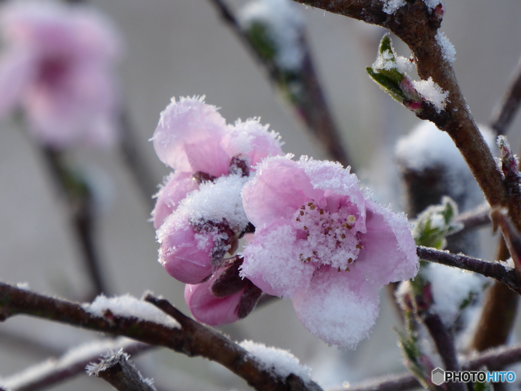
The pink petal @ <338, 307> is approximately 1.3cm in width.
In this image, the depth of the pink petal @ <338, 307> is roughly 11.4cm.
